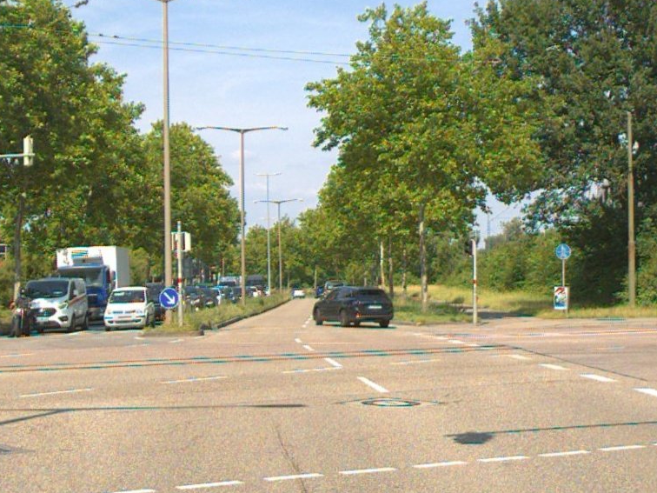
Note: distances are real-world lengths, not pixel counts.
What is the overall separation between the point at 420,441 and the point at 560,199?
54.1m

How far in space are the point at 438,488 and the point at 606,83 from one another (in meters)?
54.7

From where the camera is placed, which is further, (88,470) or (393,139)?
(393,139)

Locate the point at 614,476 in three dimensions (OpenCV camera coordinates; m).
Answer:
(2.16, 1.65, 10.49)

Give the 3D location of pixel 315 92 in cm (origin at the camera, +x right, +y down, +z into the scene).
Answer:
(-52, -625, 5984)

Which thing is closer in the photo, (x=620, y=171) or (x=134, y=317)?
(x=134, y=317)

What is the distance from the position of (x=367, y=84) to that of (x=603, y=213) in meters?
14.5

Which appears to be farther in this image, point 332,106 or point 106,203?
point 106,203

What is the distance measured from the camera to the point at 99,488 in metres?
10.1

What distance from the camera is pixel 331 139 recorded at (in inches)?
2381

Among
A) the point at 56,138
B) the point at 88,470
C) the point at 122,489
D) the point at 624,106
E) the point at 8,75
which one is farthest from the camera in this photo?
the point at 624,106

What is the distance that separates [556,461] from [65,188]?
57.4 m

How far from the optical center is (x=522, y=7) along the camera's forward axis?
67.9 m

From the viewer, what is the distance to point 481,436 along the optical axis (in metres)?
13.2

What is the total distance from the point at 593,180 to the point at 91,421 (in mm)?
52281

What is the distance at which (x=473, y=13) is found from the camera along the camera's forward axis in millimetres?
70679

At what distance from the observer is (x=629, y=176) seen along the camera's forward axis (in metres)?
67.7

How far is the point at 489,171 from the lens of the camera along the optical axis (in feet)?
188

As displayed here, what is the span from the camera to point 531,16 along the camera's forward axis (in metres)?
66.1

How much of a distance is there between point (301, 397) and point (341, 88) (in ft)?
141

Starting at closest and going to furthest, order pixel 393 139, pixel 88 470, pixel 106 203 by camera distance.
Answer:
pixel 88 470, pixel 393 139, pixel 106 203

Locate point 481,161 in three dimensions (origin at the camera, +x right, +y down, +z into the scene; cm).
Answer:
(614, -327, 5629)

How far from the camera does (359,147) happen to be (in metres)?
59.7
